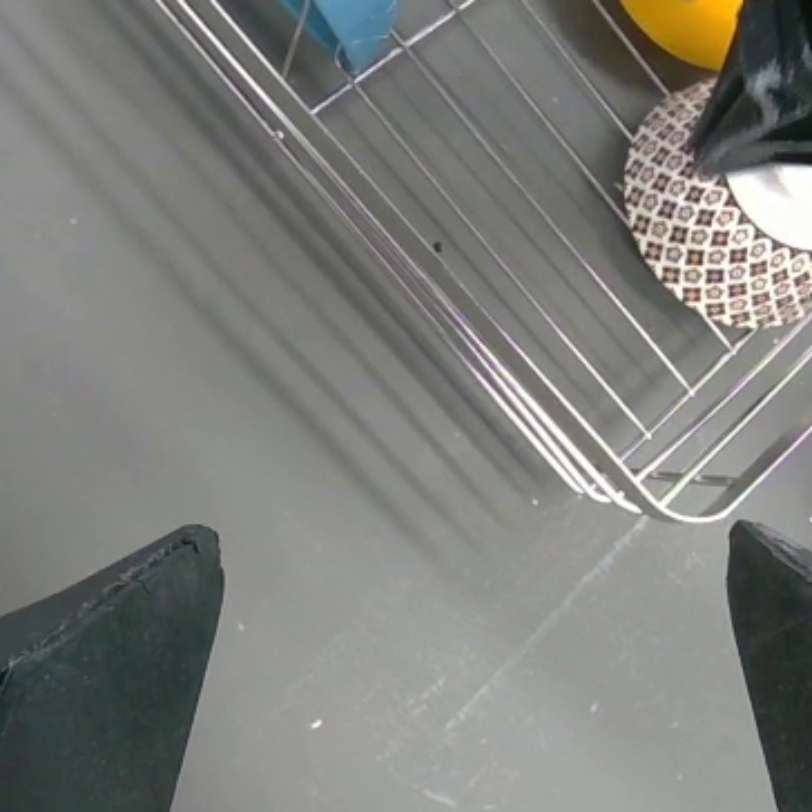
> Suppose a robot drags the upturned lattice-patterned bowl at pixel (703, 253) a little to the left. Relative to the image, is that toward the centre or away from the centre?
toward the centre
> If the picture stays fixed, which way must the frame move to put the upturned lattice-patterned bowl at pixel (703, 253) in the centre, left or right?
right
